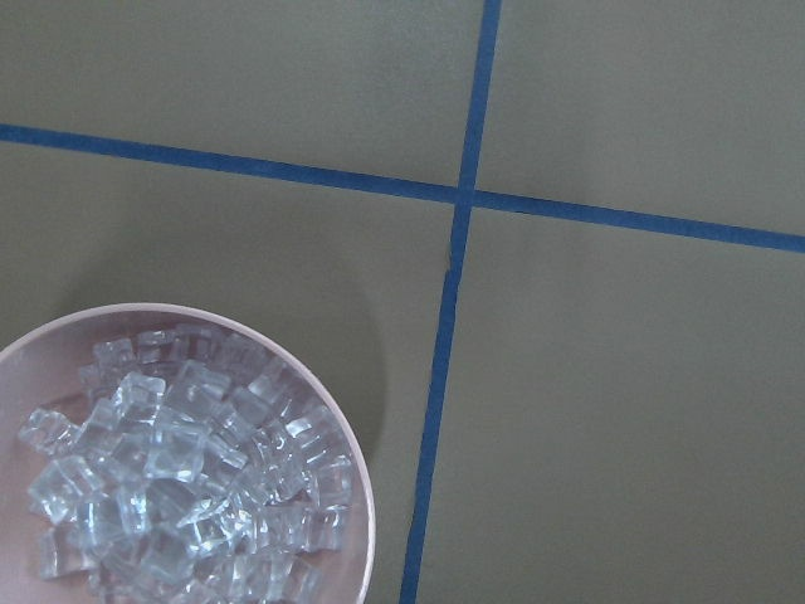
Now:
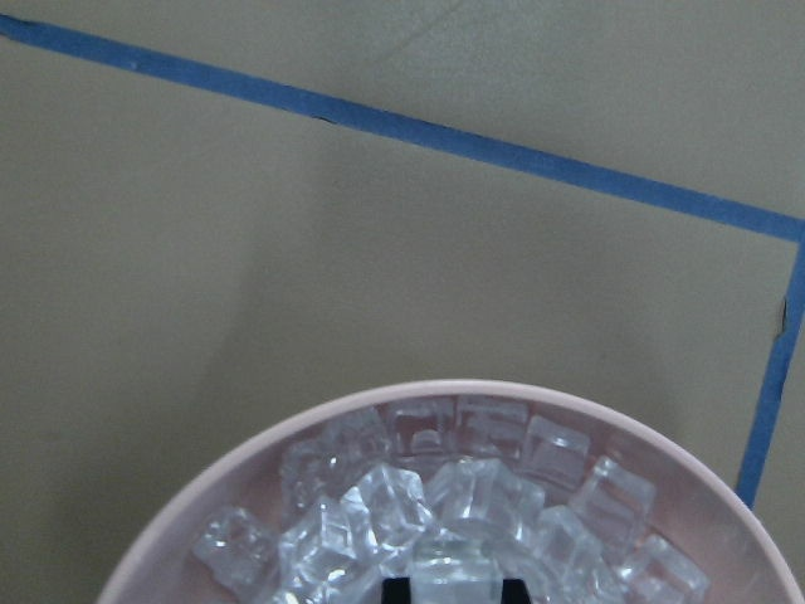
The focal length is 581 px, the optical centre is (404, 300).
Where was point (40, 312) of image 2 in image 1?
out of view
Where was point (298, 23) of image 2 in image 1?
[85, 91]
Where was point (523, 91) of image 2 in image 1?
[244, 119]
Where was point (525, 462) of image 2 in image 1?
[216, 362]
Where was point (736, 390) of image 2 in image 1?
[421, 312]
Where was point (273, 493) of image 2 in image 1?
[76, 400]
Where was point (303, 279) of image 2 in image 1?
[107, 263]
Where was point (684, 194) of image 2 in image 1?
[366, 178]
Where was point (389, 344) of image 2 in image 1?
[171, 302]
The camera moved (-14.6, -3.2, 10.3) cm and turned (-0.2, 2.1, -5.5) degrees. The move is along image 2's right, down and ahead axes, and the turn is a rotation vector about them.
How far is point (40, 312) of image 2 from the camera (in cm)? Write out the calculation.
Same point in image 1: out of view, so can't triangulate
Depth ≈ 23.4 cm
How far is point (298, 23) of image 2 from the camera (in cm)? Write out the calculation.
Same point in image 1: (85, 91)
Lens distortion: small
With the camera's turn undone = (85, 91) rotated by (0.2, -2.1, 5.5) degrees = (79, 53)
Shift in x = 79 − 298 = -219 px
Pixels from centre = 79 − 404 = -325 px
Depth = (focal length × move right − pixels from centre × move ahead) ÷ shift = (581 × (-14.6) − (-325) × 10.3) ÷ (-219) = (-8482.6 − (-3347.5)) ÷ (-219) = -5135.1 ÷ (-219) = 23.4 cm
